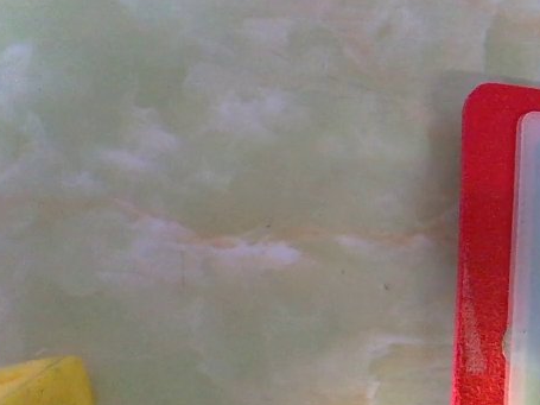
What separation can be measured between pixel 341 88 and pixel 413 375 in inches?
2.58

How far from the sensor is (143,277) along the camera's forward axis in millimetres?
99

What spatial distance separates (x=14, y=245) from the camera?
99 millimetres

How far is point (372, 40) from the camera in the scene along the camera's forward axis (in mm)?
104

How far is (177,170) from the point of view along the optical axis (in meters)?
0.101

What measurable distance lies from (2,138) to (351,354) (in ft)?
0.282

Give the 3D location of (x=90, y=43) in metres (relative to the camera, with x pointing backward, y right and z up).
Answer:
(-0.102, -0.038, 0.034)

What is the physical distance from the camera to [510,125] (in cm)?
10.0

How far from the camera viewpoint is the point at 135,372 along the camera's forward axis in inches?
3.86

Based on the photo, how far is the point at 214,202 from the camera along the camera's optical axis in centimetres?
10.1

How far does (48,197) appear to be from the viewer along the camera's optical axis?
0.100 m

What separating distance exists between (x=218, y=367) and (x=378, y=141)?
60mm

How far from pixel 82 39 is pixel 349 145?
6.1cm

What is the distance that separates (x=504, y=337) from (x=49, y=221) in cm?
10.0

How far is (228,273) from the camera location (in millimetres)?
100

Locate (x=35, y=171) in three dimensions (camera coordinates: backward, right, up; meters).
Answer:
(-0.100, -0.048, 0.006)

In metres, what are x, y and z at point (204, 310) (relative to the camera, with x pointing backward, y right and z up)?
(-0.099, -0.014, -0.023)

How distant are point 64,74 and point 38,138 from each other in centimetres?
1.5
